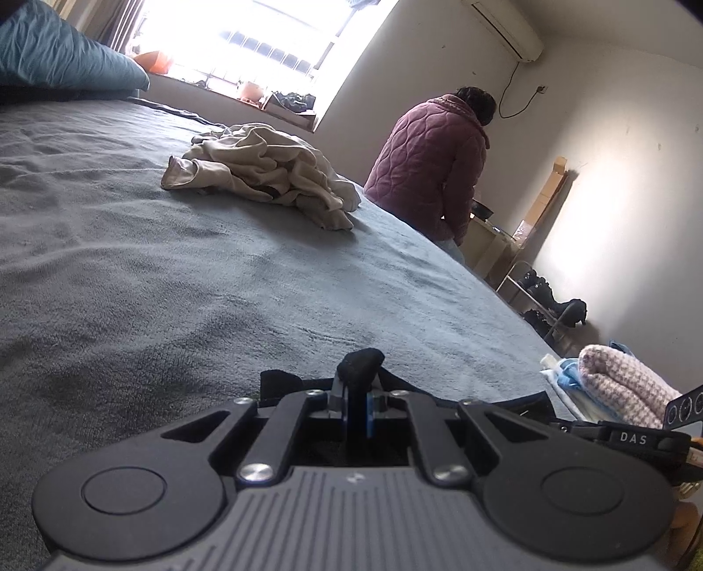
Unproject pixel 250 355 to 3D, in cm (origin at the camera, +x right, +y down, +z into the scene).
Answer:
(-6.8, 3.7, 20.8)

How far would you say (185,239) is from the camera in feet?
0.98

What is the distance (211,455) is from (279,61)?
113.30 inches

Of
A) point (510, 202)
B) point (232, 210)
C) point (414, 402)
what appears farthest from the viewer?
point (510, 202)

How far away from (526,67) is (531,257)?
1.75 meters

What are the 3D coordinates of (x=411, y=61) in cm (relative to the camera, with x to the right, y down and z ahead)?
(40.2, -166.0, 181.1)

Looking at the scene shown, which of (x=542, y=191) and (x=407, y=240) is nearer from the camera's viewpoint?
(x=407, y=240)

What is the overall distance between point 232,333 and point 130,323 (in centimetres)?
7.2

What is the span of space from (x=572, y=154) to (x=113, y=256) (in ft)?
7.68

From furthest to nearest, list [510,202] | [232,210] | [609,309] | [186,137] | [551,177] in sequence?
[510,202], [551,177], [609,309], [186,137], [232,210]

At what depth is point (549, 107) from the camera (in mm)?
1798

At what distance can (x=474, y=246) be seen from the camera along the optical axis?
1850 millimetres

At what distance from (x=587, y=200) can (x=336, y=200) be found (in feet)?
5.73

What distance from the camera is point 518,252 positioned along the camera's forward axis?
5.994ft

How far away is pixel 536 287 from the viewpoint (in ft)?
5.22

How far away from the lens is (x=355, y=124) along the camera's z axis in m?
1.97

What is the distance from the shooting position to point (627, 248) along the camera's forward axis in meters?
1.27

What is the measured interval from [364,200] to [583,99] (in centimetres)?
197.3

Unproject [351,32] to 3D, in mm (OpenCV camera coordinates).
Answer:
(-17, -2145, 1977)

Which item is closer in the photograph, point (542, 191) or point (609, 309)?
point (609, 309)

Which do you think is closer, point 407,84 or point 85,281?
point 85,281

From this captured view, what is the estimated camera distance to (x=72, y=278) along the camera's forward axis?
6.54 inches

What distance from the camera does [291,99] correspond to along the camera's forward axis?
2001 mm
